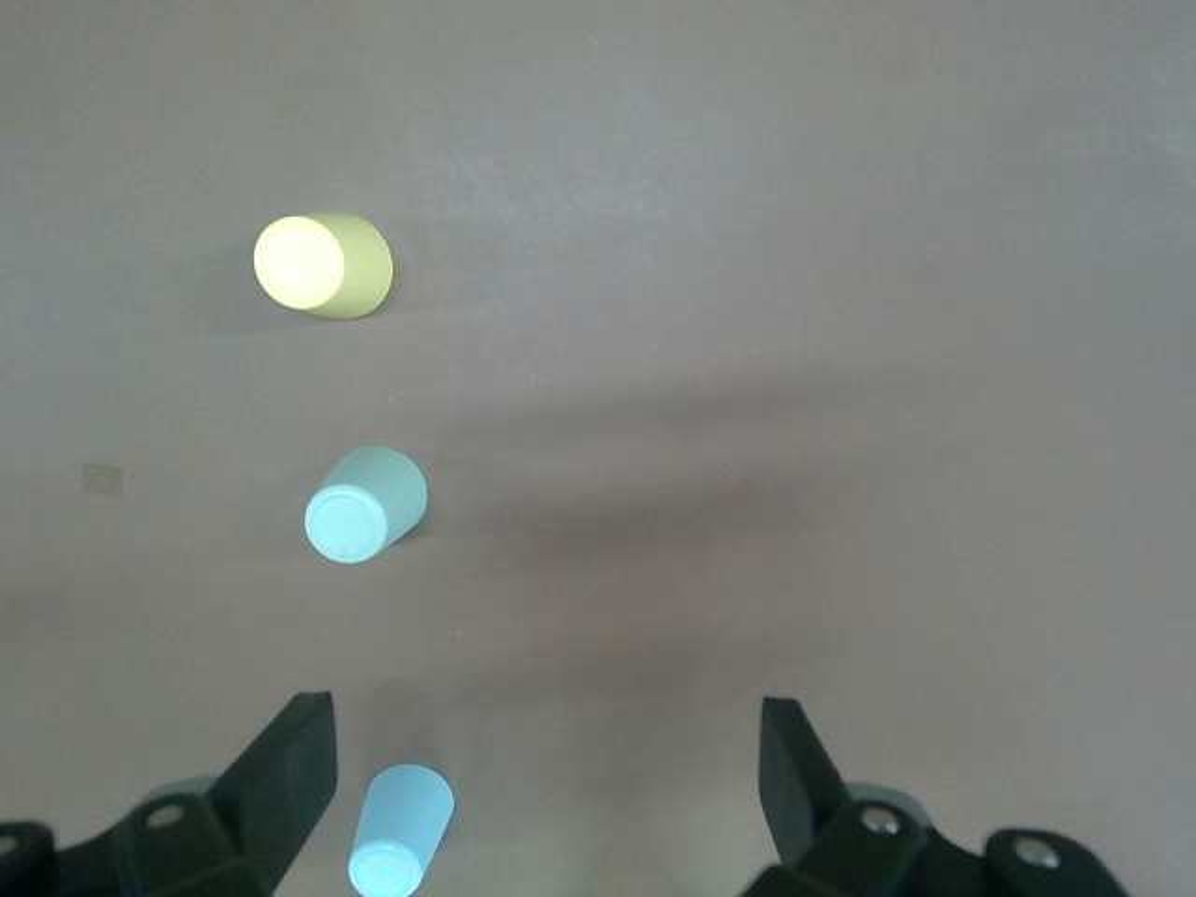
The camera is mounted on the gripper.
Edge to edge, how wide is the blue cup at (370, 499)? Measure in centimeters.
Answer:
6.5 centimeters
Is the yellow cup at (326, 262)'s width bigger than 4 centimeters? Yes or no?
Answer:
Yes
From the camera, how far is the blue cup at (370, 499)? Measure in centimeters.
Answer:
48.6 centimeters
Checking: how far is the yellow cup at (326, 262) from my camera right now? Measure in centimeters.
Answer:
44.9 centimeters
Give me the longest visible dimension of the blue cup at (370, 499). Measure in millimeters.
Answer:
97 millimeters
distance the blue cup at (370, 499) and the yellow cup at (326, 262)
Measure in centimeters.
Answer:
15.6 centimeters
